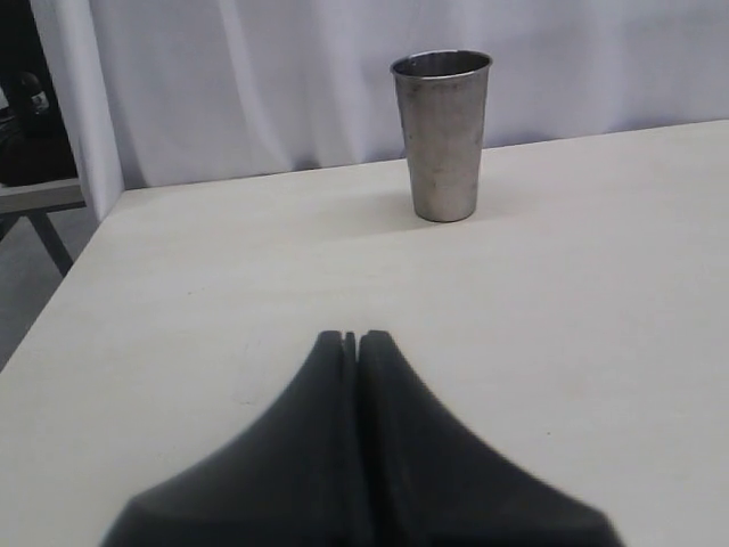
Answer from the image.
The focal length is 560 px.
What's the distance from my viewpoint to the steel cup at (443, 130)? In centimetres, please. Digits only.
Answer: 48.5
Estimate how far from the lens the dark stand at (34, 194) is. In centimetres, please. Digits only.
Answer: 78.0
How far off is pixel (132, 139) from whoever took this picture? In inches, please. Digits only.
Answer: 26.2
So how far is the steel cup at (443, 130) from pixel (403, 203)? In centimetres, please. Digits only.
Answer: 12.1
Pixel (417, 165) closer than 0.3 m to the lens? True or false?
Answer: False.
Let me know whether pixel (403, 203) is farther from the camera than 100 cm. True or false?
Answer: False.
